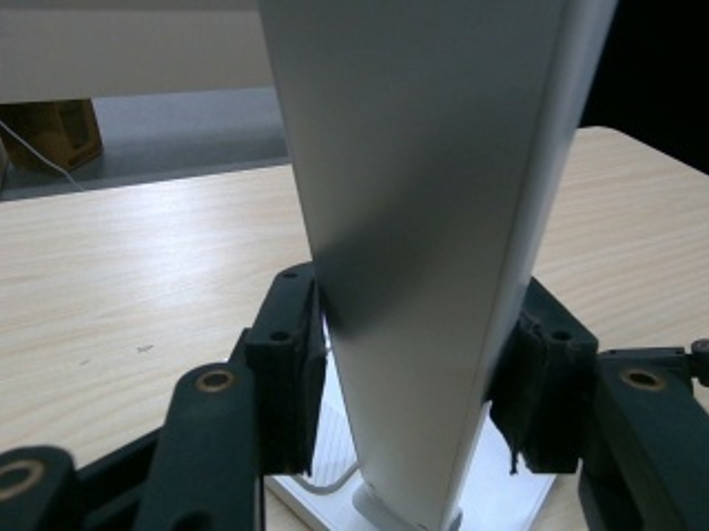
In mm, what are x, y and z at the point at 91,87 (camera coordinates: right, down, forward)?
(-770, -524, 1409)

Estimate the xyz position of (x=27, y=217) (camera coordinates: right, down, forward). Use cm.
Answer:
(-26.1, -3.8, 38.4)

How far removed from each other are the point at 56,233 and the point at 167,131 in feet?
6.037

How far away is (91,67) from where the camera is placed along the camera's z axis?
137.4 cm

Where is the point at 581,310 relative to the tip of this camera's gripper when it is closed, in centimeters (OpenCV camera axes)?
(15.3, 2.7, 23.4)

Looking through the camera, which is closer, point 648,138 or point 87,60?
point 648,138

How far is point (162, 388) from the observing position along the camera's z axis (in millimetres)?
267

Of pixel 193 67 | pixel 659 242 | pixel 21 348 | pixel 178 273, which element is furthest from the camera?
pixel 193 67

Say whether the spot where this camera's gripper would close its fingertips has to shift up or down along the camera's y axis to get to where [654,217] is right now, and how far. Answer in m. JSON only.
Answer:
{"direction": "up", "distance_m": 0.054}

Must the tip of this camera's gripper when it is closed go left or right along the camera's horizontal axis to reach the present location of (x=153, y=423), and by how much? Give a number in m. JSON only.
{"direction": "left", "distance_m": 0.116}

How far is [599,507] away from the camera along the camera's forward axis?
0.067 m

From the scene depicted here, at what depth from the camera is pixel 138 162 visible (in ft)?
5.930

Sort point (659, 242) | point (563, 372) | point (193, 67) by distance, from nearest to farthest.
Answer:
point (563, 372)
point (659, 242)
point (193, 67)

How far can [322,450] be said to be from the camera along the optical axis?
0.239 metres

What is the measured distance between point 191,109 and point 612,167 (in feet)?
6.836

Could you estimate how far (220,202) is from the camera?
42.6 cm

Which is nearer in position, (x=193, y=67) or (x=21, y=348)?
(x=21, y=348)

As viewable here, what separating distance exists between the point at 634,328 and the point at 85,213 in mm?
433

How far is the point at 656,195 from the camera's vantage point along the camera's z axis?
50.4 centimetres

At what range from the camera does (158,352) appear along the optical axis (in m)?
0.287

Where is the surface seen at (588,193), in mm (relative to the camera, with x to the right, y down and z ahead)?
(244, -75, 495)

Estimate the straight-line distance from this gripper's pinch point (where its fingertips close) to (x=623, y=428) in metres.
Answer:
0.059

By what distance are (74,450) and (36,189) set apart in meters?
1.689

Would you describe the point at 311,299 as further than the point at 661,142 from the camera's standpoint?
No

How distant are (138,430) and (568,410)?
0.232m

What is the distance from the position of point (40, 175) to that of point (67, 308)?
1672 millimetres

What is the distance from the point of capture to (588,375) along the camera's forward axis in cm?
7.3
